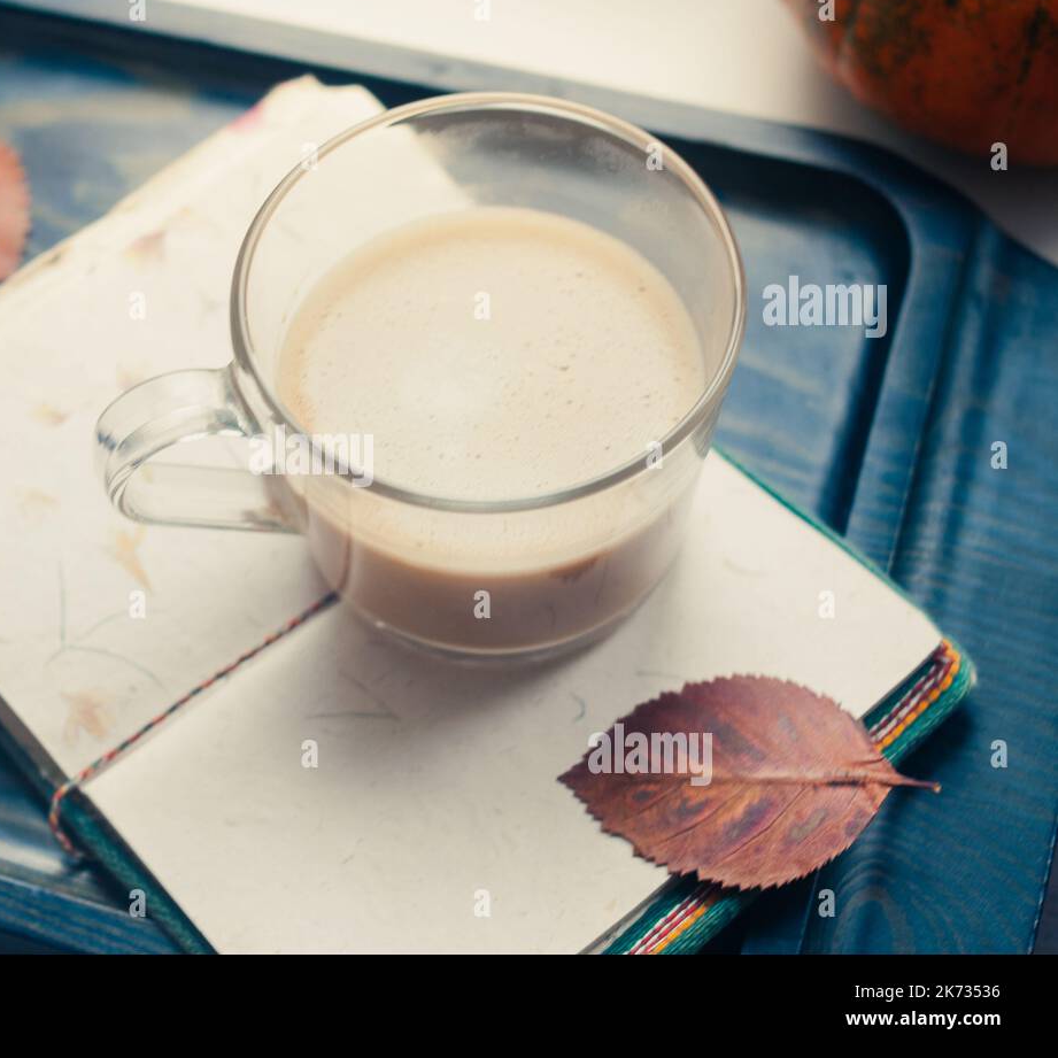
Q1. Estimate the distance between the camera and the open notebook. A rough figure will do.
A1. 423 millimetres

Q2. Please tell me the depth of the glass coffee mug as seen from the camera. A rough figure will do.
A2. 383 millimetres

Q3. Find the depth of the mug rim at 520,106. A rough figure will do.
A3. 404 millimetres

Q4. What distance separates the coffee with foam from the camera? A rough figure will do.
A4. 392 millimetres

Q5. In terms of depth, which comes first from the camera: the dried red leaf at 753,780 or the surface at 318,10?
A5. The dried red leaf at 753,780

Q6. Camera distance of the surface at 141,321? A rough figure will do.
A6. 450 millimetres

